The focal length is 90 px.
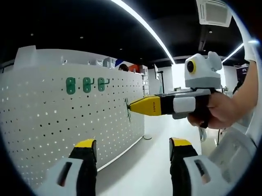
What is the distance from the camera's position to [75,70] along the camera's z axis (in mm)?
186

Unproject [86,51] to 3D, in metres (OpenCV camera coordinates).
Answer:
(-1.586, -1.681, 2.369)

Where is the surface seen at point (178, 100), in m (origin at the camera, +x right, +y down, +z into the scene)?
(0.060, 0.000, 0.102)

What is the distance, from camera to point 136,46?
3.083 metres

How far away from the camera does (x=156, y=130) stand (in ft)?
1.884

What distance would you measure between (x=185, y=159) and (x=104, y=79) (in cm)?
28.8

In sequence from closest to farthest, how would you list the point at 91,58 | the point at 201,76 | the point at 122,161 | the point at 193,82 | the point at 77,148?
the point at 77,148
the point at 201,76
the point at 193,82
the point at 122,161
the point at 91,58

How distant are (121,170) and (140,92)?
38.2cm

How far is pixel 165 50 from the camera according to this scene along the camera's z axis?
10.093 ft

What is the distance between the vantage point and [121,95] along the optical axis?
34.3 centimetres

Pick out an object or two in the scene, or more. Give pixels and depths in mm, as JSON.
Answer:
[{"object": "white tabletop", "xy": [151, 163], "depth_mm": 274}, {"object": "pegboard", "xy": [61, 122], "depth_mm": 158}]

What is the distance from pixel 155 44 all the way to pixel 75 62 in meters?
3.114

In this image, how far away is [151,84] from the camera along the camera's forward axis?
5379 mm

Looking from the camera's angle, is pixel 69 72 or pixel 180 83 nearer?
pixel 69 72

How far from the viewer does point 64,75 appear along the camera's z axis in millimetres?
164

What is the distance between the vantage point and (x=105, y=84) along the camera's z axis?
10.87 inches

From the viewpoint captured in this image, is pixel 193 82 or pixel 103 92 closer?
pixel 193 82

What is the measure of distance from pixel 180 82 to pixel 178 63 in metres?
1.284
